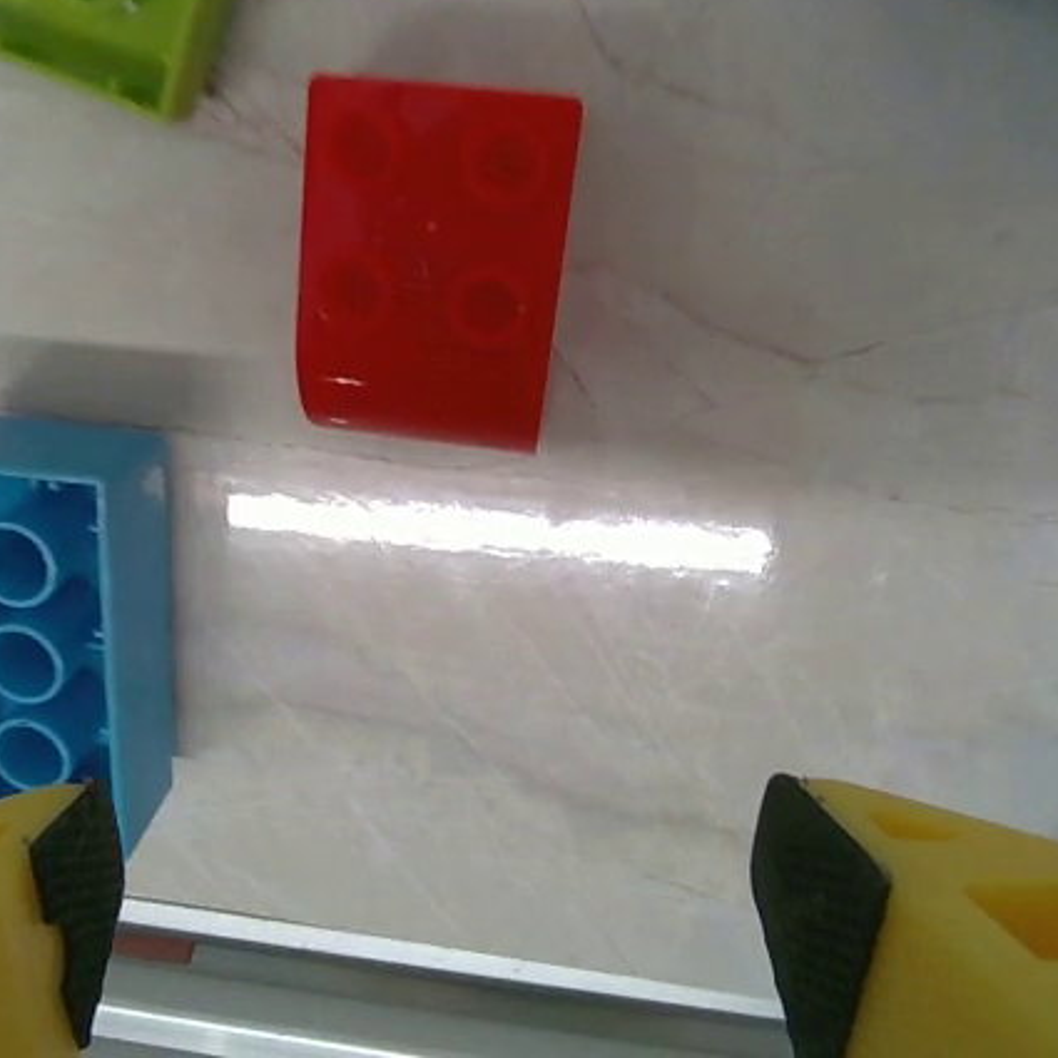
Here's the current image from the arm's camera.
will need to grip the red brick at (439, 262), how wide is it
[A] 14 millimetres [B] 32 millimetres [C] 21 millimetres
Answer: [B] 32 millimetres
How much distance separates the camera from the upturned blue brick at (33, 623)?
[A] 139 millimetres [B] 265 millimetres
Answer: [A] 139 millimetres
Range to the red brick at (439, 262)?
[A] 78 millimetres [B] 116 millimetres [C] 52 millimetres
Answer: [B] 116 millimetres
